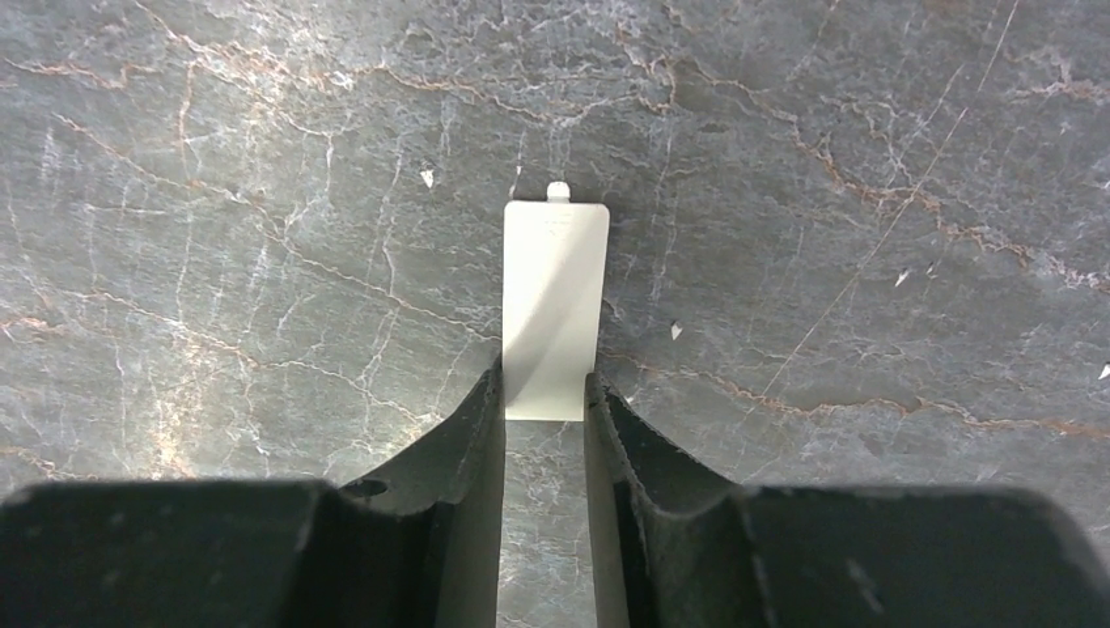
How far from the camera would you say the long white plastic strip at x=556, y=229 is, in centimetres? 13.2 cm.
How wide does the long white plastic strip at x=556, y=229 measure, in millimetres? 24 mm.
